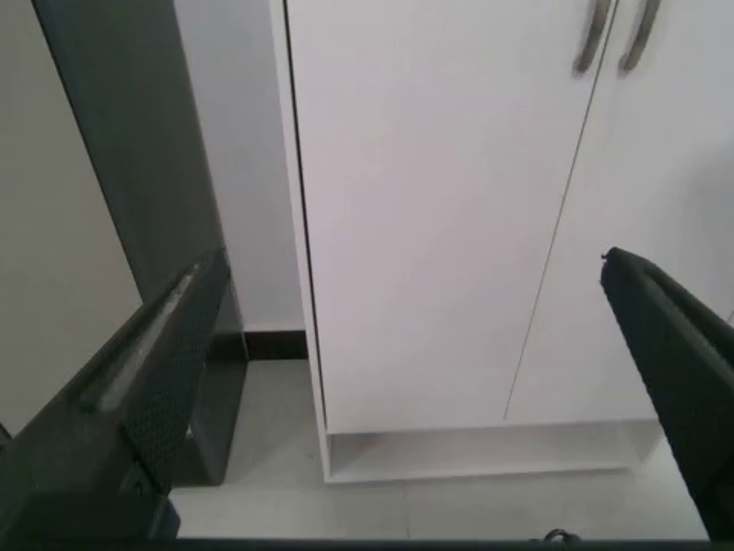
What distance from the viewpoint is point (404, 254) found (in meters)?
0.52

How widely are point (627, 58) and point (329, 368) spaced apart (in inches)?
17.63

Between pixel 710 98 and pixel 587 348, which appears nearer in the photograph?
pixel 710 98

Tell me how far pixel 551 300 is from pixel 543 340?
0.206 feet

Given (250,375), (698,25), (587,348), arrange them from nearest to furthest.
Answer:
1. (698,25)
2. (587,348)
3. (250,375)

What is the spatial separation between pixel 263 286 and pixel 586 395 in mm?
546

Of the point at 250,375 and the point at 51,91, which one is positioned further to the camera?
the point at 250,375

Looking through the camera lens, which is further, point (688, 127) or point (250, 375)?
point (250, 375)

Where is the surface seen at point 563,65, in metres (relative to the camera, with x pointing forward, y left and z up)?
(0.424, -0.169, 0.180)

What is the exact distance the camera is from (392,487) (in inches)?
29.75

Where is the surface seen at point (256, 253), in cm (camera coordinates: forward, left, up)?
(84.4, 18.5, 3.7)

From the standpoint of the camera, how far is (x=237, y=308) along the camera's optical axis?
89.1 cm

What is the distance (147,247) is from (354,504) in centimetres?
47.1

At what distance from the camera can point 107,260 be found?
0.52 meters

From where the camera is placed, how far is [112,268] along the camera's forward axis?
523mm

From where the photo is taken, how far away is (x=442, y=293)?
553 millimetres

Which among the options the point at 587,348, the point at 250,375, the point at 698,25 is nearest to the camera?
the point at 698,25

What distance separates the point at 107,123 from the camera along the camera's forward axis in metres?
0.47

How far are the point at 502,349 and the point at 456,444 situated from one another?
24.7 cm

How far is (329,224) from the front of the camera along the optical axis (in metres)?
0.50

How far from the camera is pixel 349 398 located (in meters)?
0.65

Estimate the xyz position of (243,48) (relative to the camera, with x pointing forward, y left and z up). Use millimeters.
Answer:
(658, 160, 297)

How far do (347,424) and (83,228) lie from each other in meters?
0.40
